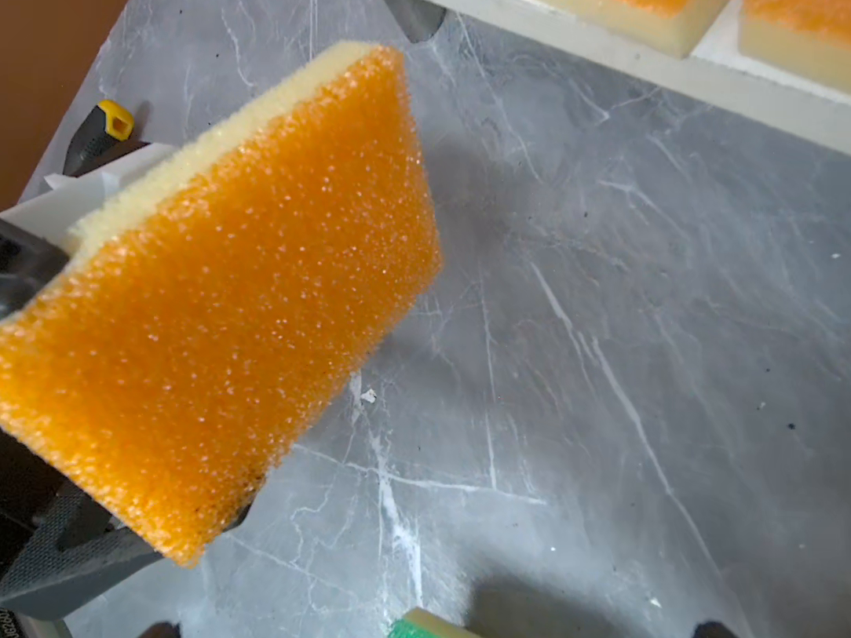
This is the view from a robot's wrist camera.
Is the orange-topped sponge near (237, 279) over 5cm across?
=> Yep
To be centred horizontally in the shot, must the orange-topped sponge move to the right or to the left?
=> right
